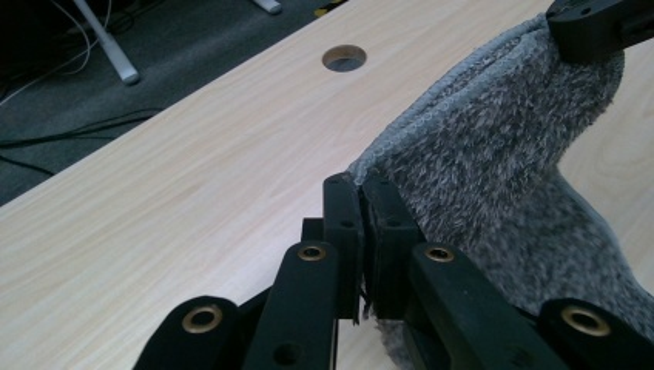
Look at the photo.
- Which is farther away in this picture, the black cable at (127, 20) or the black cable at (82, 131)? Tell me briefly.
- My answer is the black cable at (127, 20).
